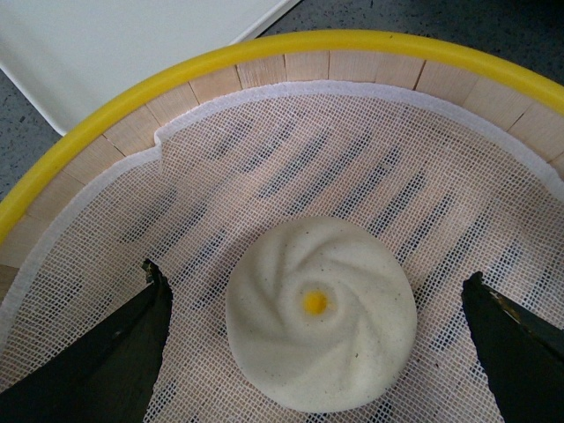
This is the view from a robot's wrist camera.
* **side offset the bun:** right: 0.001 m
